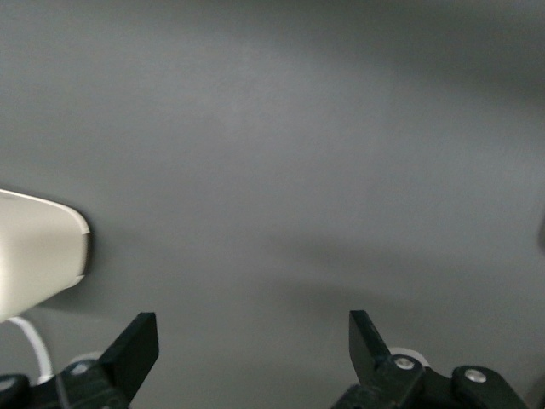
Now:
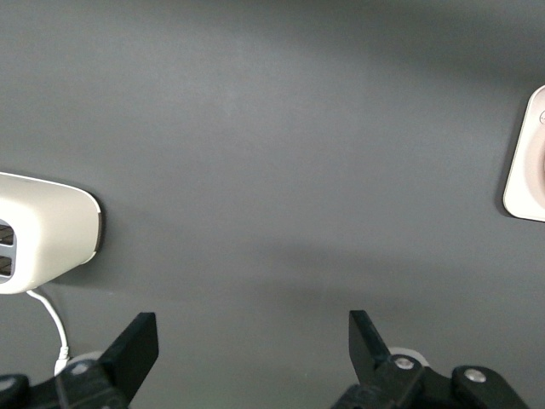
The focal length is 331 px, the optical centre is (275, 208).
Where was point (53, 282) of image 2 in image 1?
[38, 307]
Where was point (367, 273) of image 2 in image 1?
[382, 311]
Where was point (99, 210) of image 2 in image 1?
[86, 231]
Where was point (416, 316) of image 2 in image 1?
[438, 362]
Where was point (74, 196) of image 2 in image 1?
[57, 215]
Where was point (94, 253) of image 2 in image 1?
[81, 277]
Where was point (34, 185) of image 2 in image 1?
[16, 202]
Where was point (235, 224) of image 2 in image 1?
[235, 251]
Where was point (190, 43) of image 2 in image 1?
[190, 48]
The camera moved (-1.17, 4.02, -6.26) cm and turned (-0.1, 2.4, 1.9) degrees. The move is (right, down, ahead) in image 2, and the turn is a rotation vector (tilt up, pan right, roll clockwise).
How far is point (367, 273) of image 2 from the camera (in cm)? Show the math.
In image 1: (382, 311)
Lens distortion: small
Corrected for the turn = (382, 311) rotated by (0.1, -2.4, -1.9) degrees = (370, 306)
Parallax in y = 306 - 273 = 33 px
Pixels from centre = 306 - 208 = 98 px
Depth = (focal length * move down - pixels from centre * move ahead) / parallax = (331 * 4.02 - 98 * (-6.26)) / 33 = (1330.62 - (-613.48)) / 33 = 1944.1 / 33 = 58.9 cm
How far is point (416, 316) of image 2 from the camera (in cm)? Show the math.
In image 1: (438, 362)
Lens distortion: small
Corrected for the turn = (438, 362) rotated by (0.1, -2.4, -1.9) degrees = (426, 353)
Parallax in y = 353 - 316 = 37 px
Pixels from centre = 353 - 208 = 145 px
Depth = (focal length * move down - pixels from centre * move ahead) / parallax = (331 * 4.02 - 145 * (-6.26)) / 37 = (1330.62 - (-907.7)) / 37 = 2238.32 / 37 = 60.5 cm
